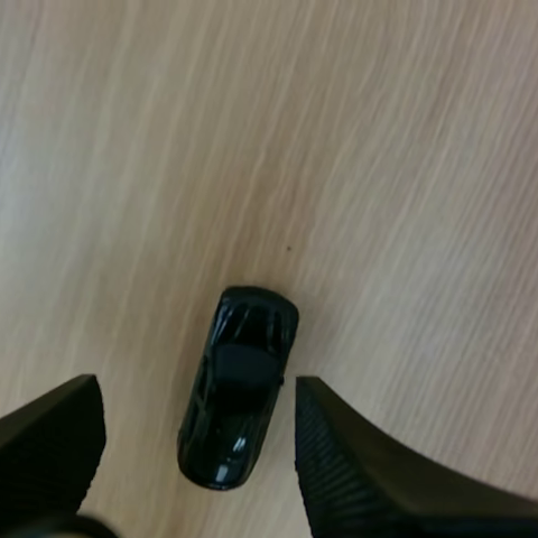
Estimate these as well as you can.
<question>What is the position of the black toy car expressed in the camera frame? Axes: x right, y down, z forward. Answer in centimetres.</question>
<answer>-0.3, 3.5, 13.6</answer>
